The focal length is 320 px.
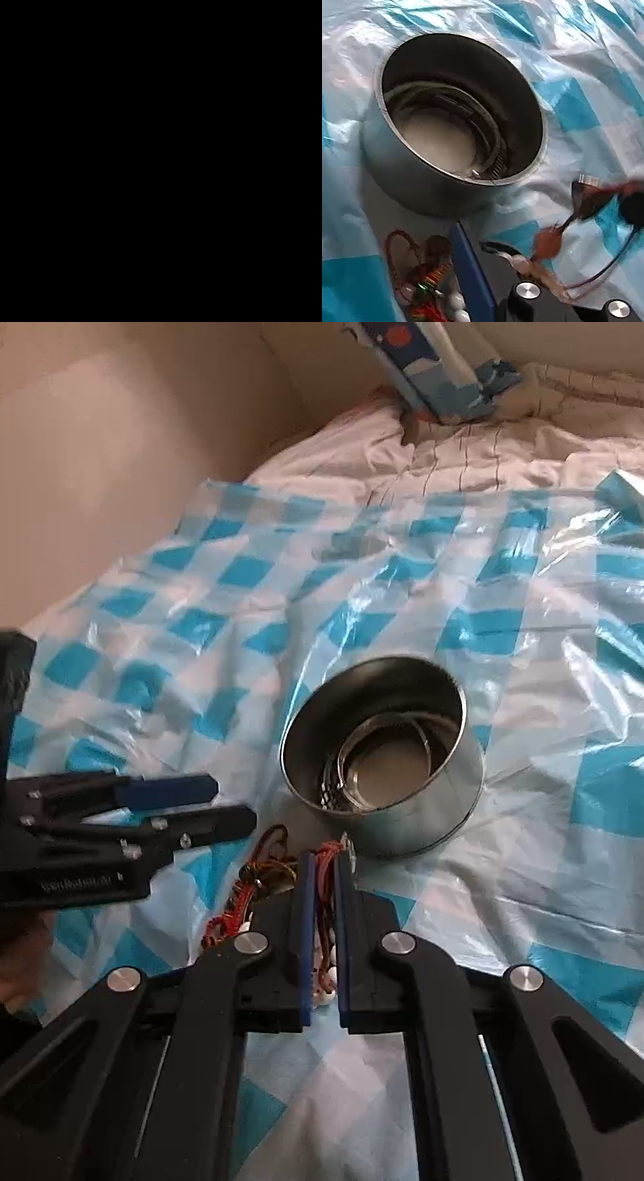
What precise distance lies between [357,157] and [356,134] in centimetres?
1.5

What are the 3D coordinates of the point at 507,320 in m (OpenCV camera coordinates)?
(0.009, 0.040, 0.076)

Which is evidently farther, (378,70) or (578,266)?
(578,266)

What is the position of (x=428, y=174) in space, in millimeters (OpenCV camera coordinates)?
(-24, 6, 141)

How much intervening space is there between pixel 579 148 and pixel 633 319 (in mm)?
185

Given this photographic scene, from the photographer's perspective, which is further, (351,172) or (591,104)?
(591,104)

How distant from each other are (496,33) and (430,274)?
0.219 metres

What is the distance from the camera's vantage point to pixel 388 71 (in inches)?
6.29

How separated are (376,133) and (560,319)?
0.119 metres

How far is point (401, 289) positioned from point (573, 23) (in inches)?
13.19

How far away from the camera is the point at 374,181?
168 mm

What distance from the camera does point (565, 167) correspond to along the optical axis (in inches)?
9.19

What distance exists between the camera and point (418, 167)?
0.462ft

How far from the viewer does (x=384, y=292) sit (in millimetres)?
132

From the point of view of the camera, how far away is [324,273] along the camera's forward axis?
0.431ft

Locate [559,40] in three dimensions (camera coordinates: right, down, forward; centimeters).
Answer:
(8.9, -12.4, 32.5)

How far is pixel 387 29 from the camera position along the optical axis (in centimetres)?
21.9

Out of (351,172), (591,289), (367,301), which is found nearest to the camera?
(367,301)

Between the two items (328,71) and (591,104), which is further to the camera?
(591,104)

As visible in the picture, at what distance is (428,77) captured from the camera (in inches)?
7.73

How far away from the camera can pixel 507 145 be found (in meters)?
0.203

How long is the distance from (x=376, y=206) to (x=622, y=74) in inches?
11.78

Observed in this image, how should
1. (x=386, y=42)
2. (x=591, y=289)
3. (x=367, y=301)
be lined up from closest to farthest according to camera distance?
(x=367, y=301) → (x=591, y=289) → (x=386, y=42)
